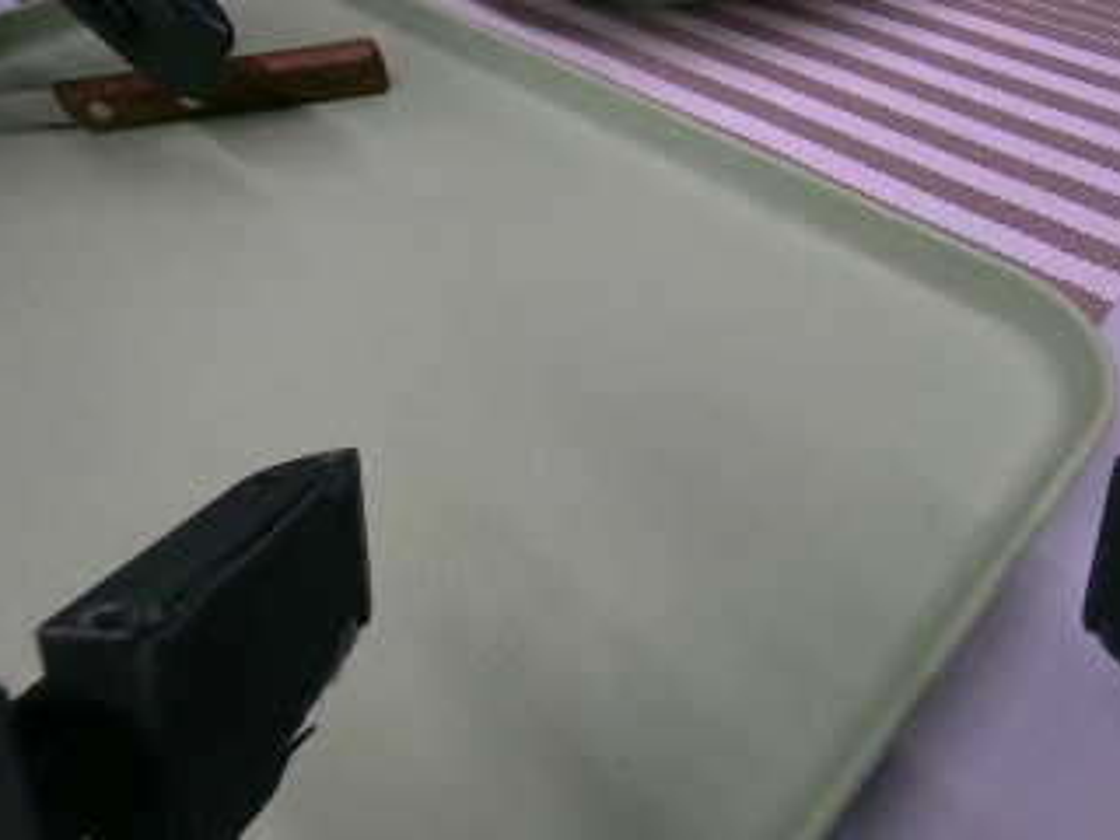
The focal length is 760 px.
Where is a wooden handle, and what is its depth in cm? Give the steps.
Location: (327, 71)
Edge pixels: (63, 109), (382, 64)
Size in pixels = sqrt((382 - 63)^2 + (109 - 64)^2) = 322 px
Actual size: about 10.3 cm
Distance = focal length * actual size / size in pixels = 760 * 10.3 / 322 = 24.3 cm
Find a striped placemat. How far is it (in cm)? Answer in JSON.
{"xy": [1034, 120], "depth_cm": 24.1}
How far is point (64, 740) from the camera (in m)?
0.052
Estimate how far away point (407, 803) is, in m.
0.119
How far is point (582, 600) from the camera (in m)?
0.140
